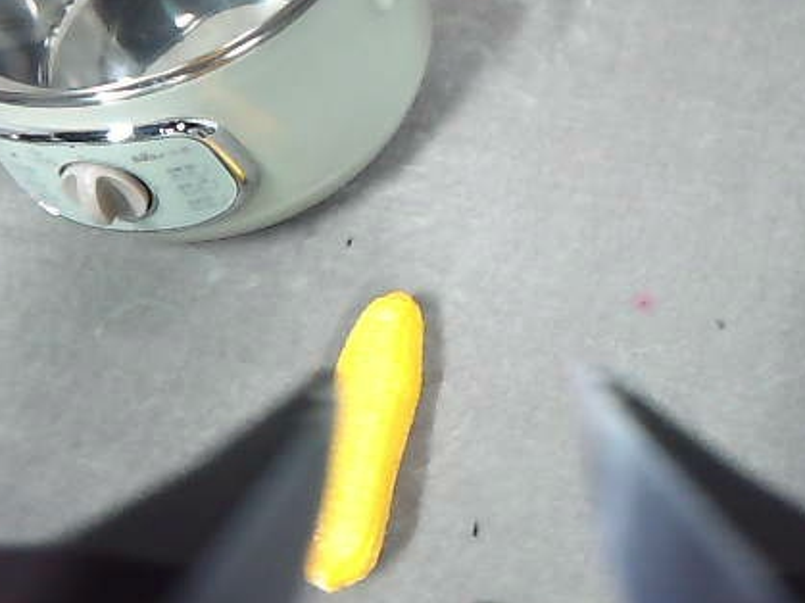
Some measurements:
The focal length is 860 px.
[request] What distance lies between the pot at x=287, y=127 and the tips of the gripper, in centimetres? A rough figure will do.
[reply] 29 centimeters.
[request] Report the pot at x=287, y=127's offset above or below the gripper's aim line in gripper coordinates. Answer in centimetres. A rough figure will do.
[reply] 3 centimeters down.
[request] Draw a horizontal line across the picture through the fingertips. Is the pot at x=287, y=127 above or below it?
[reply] Above.
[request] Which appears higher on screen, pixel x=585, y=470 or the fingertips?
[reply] The fingertips.
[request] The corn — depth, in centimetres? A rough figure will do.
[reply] 37 centimeters.
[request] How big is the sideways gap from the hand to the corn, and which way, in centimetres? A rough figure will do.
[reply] 5 centimeters to the left.
